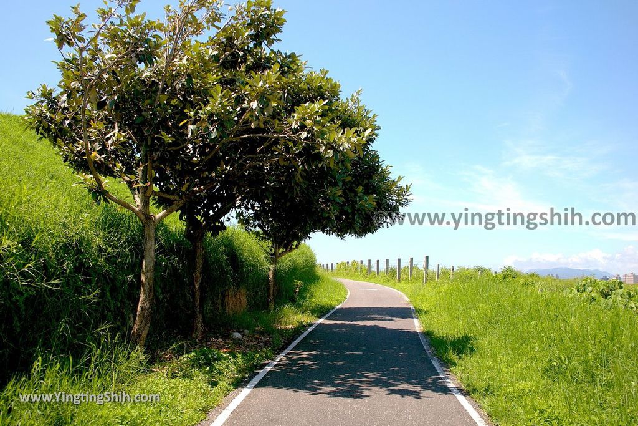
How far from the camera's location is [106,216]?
8.74m

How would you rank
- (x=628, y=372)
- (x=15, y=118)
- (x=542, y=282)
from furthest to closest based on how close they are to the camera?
1. (x=15, y=118)
2. (x=542, y=282)
3. (x=628, y=372)

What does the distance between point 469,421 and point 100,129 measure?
813 centimetres

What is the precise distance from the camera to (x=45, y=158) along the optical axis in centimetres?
1546

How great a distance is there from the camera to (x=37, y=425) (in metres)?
4.69

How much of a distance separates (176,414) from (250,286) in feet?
34.7

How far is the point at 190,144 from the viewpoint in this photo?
8.62 meters

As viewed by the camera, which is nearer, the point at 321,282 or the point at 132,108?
the point at 132,108

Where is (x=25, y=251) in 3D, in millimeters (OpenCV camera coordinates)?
(-3889, 511, 6172)

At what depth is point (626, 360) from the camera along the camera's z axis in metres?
6.99

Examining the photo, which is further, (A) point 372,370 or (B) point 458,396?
(A) point 372,370

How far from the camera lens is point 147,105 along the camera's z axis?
8602 mm

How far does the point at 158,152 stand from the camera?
860cm

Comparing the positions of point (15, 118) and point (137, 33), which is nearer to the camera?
point (137, 33)

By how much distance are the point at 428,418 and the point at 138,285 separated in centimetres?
575

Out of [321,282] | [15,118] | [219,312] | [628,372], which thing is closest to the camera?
[628,372]

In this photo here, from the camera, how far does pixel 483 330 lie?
11.4 meters

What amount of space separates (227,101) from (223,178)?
2278mm

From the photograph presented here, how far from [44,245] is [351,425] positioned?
15.6ft

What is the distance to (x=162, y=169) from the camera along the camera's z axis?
1023cm

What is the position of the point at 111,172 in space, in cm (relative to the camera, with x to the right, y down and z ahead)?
(-420, -82, 941)

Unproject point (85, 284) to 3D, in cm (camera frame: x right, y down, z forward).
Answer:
(-363, 110, 725)

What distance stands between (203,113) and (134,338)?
418 centimetres
